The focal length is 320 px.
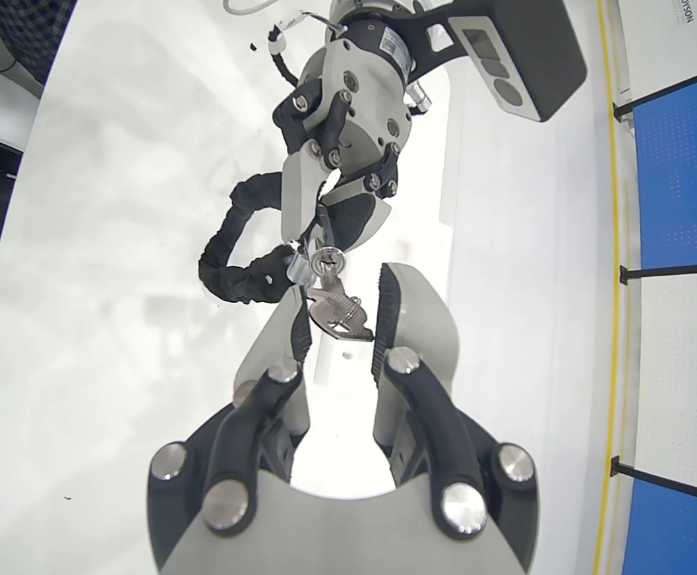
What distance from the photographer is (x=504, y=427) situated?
158.9 centimetres

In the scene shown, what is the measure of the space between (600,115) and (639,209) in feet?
2.592

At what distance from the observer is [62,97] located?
0.340 metres

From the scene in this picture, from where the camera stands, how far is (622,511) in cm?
216.3

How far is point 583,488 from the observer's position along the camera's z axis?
6.565ft

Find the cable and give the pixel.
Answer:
(242, 271)

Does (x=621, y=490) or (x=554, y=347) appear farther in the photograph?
(x=621, y=490)

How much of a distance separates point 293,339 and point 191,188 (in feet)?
1.254

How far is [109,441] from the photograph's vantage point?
355 mm

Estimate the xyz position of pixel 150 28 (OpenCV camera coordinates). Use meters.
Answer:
(-0.255, -0.332, 0.384)

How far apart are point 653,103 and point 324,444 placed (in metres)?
3.258

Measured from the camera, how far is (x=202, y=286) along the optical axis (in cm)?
41.0

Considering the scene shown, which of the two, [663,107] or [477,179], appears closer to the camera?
[477,179]

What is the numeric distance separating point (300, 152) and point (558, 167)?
2339 millimetres

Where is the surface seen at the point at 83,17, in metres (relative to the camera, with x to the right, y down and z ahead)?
(-0.320, -0.325, 0.348)

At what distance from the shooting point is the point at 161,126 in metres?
0.390

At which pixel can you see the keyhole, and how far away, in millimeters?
[326,260], 162 millimeters

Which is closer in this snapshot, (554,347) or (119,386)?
(119,386)

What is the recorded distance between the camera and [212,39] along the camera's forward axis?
0.421 m
